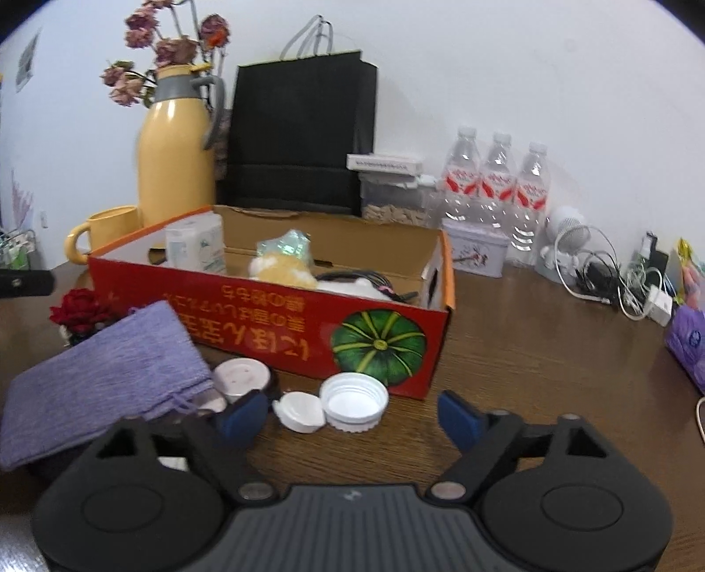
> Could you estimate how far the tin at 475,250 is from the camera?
Close to 453 millimeters.
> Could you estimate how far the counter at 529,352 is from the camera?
Close to 283 millimeters.
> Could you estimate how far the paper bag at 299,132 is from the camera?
Close to 474 millimeters.
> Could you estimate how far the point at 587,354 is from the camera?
Close to 287 millimeters.
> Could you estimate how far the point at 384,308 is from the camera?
Close to 189 millimeters.
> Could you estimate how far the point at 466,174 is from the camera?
Close to 486 millimeters.
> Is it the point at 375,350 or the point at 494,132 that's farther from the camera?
The point at 494,132 lies farther out.
